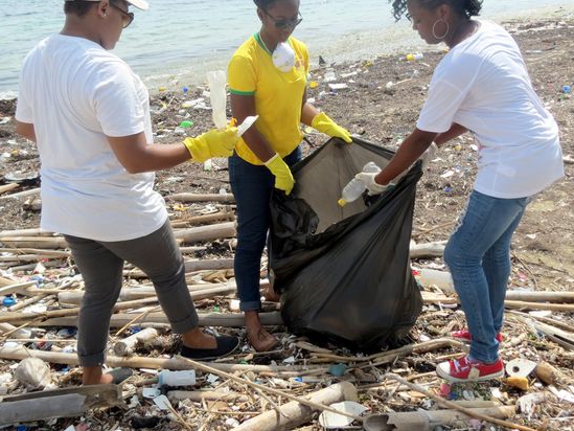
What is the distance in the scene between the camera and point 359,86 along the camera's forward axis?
8.44 metres

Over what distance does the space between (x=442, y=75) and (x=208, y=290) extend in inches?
74.1

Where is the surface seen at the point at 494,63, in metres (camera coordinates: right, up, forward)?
(0.77, 0.56, 1.91)

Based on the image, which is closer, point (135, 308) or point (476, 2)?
point (476, 2)

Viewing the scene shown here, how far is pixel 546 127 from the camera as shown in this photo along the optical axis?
2.04 m

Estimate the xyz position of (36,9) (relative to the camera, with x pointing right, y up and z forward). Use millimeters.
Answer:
(-12069, 9877, 24185)

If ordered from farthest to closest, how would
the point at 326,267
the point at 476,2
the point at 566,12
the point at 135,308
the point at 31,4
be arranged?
1. the point at 31,4
2. the point at 566,12
3. the point at 135,308
4. the point at 326,267
5. the point at 476,2

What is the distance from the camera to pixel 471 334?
2357 millimetres

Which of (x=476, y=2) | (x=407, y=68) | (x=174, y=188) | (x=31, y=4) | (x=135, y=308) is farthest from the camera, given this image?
(x=31, y=4)

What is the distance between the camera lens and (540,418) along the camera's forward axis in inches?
87.8

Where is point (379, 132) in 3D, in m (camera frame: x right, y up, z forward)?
(1.08, 0.98, 6.06)

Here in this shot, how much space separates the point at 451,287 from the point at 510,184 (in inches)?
51.6

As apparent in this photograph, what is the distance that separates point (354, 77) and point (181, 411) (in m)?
7.73

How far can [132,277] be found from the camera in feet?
11.2

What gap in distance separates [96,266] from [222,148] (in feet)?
2.35

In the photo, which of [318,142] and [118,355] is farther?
[318,142]

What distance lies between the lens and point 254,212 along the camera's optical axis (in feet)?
8.73

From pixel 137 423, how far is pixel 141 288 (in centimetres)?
108

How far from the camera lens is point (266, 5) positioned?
7.61ft

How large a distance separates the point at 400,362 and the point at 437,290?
754 mm

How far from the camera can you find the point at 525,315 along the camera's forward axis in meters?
2.86

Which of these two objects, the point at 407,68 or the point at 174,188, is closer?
the point at 174,188

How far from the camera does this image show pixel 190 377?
2447mm
